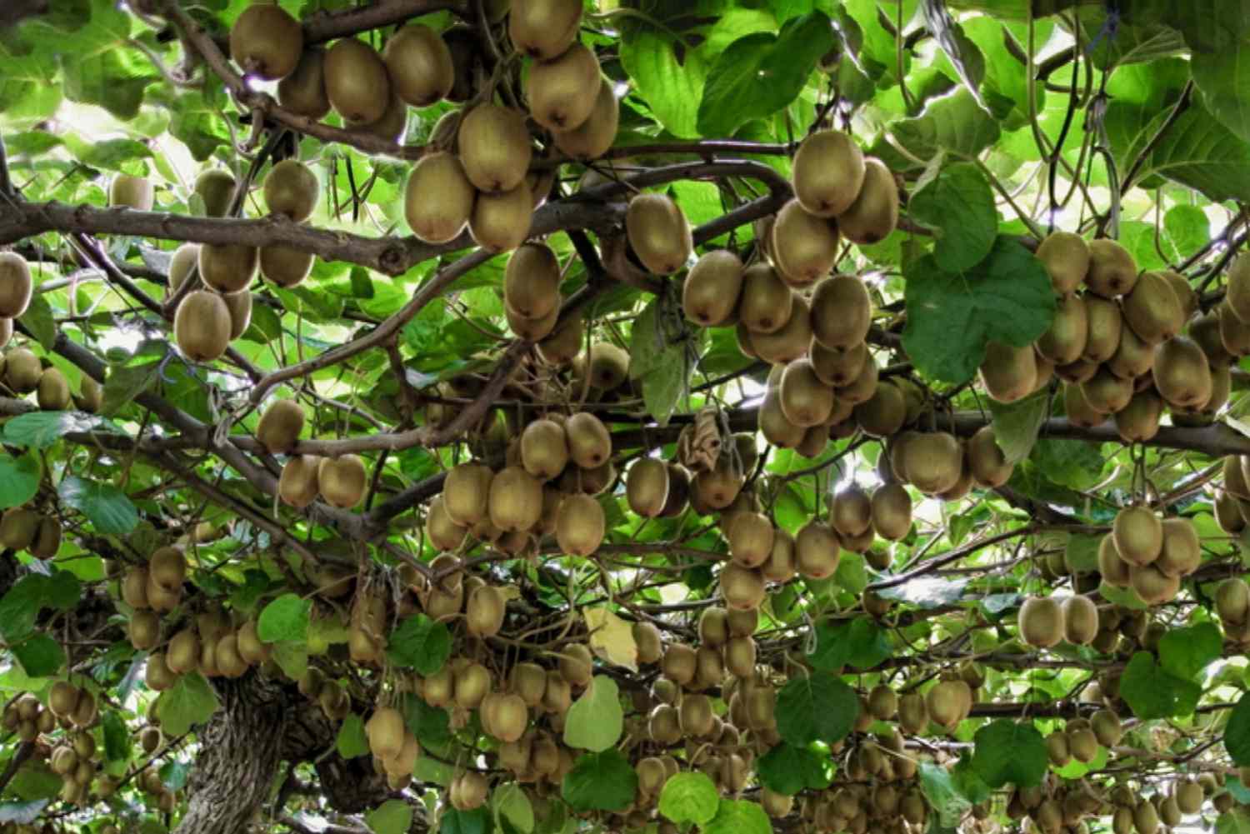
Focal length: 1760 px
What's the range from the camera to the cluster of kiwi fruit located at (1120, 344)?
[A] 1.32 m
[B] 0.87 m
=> [A]
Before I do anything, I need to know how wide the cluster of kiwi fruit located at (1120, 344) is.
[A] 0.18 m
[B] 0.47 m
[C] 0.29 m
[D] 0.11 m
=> [A]
